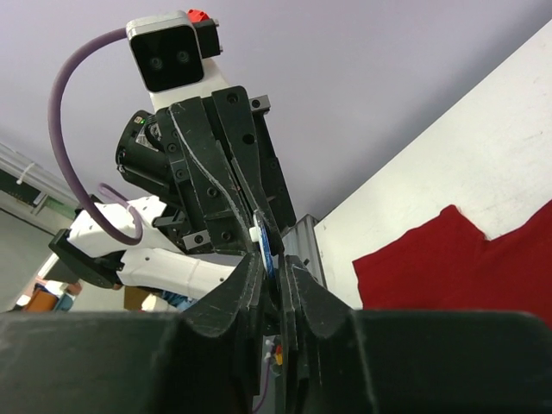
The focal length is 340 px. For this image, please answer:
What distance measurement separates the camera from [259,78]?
63.1cm

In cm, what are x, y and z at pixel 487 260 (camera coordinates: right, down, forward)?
(25.3, 6.4, 39.8)

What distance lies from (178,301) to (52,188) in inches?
14.62

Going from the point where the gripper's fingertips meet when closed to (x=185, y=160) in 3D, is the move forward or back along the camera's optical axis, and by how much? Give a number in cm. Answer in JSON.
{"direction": "forward", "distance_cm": 7.7}

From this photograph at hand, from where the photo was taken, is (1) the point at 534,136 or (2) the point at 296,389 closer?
(2) the point at 296,389

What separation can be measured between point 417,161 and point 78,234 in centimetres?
55.9

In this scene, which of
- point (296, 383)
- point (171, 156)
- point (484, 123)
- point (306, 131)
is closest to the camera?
point (296, 383)

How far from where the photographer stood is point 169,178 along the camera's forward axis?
0.302 metres

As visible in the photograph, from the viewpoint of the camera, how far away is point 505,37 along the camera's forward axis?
1.946 ft

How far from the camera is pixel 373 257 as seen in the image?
55.5 cm

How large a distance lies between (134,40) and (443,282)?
424 mm

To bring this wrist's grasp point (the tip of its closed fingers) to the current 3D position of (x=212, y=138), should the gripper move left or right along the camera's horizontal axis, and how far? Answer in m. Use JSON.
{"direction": "left", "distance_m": 0.035}

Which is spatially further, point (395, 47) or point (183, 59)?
point (395, 47)

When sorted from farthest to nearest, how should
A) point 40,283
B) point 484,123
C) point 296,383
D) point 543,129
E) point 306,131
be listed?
point 40,283
point 306,131
point 484,123
point 543,129
point 296,383

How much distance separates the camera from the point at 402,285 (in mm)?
475

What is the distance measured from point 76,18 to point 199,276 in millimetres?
476

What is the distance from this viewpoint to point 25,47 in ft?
1.923

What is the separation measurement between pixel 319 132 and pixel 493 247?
0.392m

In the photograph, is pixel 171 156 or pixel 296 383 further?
pixel 171 156

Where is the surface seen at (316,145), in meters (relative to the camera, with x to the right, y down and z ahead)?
(0.089, -0.126, 0.707)

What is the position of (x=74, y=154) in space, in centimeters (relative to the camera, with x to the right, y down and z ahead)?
(-41.7, -10.6, 70.2)

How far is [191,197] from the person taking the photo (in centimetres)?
23.9

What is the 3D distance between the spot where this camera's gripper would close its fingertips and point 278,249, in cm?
0.9

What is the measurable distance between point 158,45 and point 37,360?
23.0 centimetres

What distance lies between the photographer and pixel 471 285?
1.308ft

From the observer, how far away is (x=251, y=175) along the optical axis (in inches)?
7.35

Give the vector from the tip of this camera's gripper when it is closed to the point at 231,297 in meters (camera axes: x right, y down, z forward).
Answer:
(-0.008, 0.006, -0.059)
